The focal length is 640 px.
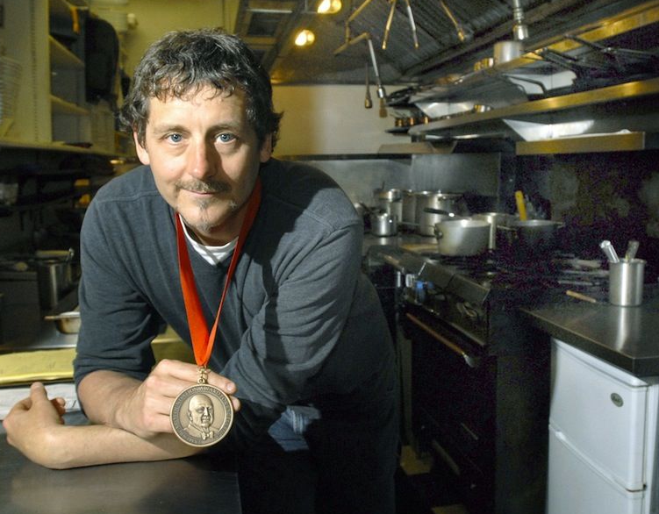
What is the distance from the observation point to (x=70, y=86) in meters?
3.89

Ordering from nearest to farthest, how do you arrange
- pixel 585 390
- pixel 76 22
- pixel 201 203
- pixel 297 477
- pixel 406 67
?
1. pixel 201 203
2. pixel 297 477
3. pixel 585 390
4. pixel 76 22
5. pixel 406 67

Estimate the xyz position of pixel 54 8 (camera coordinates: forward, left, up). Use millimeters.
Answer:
(3231, 1396, 1264)

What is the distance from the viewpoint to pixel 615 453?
5.66ft

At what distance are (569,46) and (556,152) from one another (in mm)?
424

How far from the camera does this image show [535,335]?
7.66ft

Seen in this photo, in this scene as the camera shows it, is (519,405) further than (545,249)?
No

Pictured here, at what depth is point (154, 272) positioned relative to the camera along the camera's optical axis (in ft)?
4.61

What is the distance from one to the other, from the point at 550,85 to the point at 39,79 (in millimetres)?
2370

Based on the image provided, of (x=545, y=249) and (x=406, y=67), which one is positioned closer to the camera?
(x=545, y=249)

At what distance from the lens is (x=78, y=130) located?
394cm

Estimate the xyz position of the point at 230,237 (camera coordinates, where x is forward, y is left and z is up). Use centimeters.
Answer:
(137, 21, 4)

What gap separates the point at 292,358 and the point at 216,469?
243 millimetres

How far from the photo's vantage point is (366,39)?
4.03 metres

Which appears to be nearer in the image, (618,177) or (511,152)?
(618,177)

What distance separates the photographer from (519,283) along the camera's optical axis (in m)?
2.34

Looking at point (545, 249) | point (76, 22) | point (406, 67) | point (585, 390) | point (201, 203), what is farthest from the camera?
point (406, 67)

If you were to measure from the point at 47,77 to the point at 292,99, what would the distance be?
2.93 metres

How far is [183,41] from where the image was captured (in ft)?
4.10

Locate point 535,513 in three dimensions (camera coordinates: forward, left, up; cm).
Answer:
(239, -77, -95)

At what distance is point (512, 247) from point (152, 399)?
1989 mm

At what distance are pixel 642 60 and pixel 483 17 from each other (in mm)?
1317

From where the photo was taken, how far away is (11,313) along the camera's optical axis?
7.71 ft
